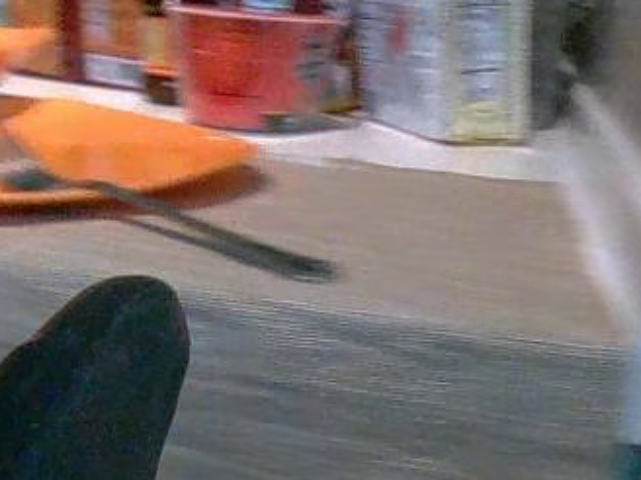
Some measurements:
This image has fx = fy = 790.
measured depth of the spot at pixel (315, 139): 22.5 inches
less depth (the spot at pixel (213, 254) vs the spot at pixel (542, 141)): The spot at pixel (213, 254)
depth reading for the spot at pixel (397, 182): 17.7 inches
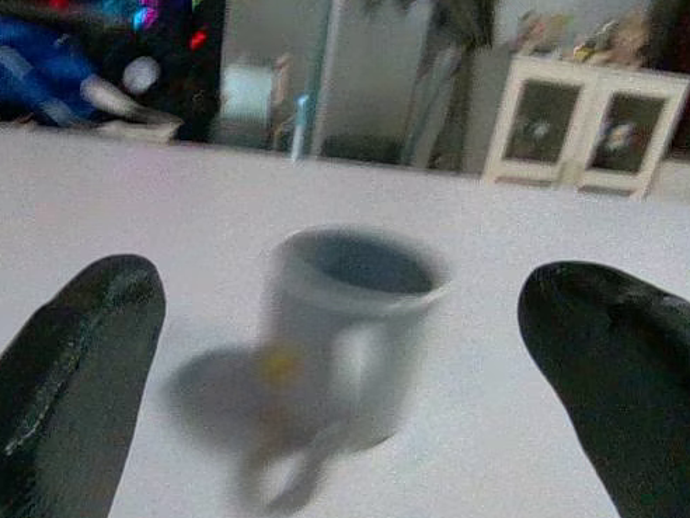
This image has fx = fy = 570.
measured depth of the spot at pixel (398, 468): 10.3 inches
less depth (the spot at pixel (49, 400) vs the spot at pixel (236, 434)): The spot at pixel (49, 400)
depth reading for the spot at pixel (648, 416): 3.0 inches
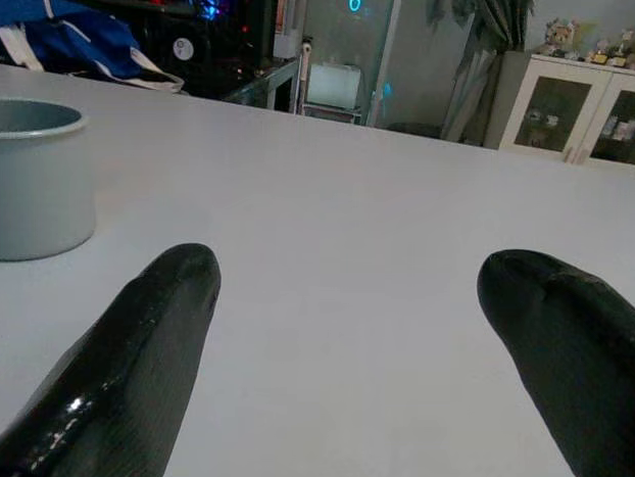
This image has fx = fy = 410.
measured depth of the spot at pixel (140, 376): 2.5 inches
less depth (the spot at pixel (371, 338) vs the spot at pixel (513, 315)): The spot at pixel (513, 315)
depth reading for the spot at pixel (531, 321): 3.3 inches
